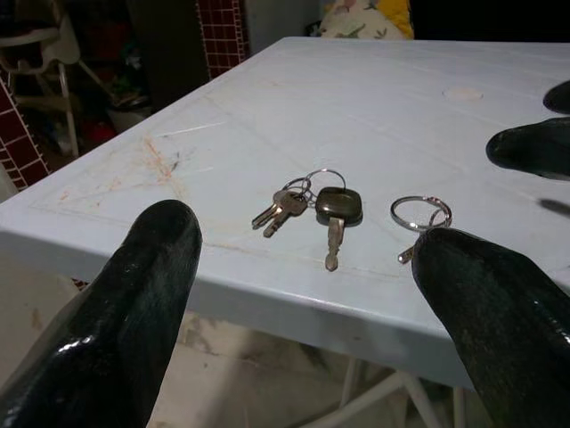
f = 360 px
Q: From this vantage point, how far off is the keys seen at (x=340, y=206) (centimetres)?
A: about 25.7 cm
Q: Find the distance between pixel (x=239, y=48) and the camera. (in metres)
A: about 1.269 m
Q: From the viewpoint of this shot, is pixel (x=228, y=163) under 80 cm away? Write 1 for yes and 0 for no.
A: 1
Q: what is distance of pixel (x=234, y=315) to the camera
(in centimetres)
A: about 22.8 cm
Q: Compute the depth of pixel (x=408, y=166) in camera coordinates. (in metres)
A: about 0.322 m
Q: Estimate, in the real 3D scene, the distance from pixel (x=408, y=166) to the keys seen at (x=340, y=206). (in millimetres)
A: about 102 mm
